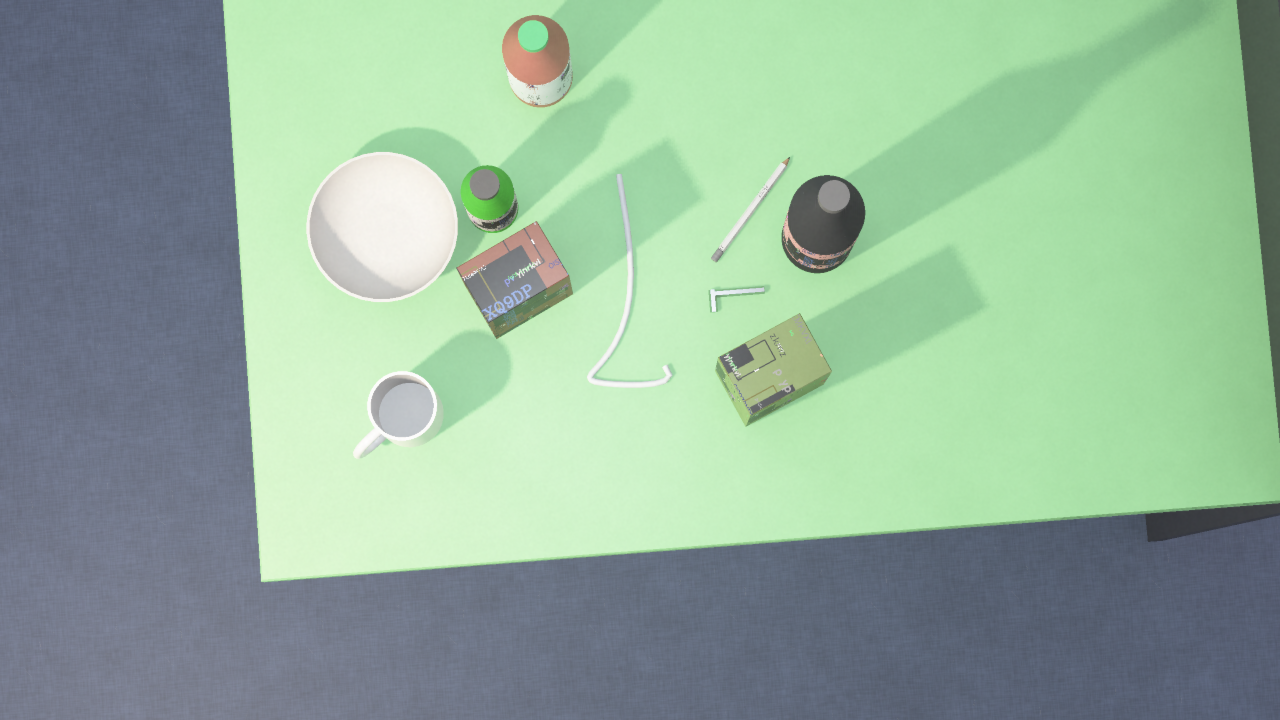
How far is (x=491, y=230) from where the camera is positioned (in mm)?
3211

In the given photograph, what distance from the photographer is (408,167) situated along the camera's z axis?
126.25 inches

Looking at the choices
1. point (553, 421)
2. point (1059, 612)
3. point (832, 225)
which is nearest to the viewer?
point (832, 225)

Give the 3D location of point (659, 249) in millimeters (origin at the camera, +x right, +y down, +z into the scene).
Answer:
(21, -117, 3231)

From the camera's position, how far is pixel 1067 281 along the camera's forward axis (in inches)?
127.01

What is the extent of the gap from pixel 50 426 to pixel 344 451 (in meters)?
1.023

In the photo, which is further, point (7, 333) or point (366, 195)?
point (7, 333)

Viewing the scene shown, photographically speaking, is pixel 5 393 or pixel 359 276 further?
pixel 5 393

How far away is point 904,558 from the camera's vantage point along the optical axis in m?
4.093

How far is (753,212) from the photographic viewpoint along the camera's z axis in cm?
323.0

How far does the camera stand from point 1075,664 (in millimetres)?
4078

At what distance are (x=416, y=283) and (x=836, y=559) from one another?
107.9 centimetres

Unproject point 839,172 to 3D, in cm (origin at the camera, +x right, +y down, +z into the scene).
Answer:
(21.2, -19.9, 323.8)

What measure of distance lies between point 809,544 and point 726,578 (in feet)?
0.395

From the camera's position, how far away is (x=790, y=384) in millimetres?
3063

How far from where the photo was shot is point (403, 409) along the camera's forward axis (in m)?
3.211

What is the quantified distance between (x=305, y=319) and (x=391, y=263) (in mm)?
108
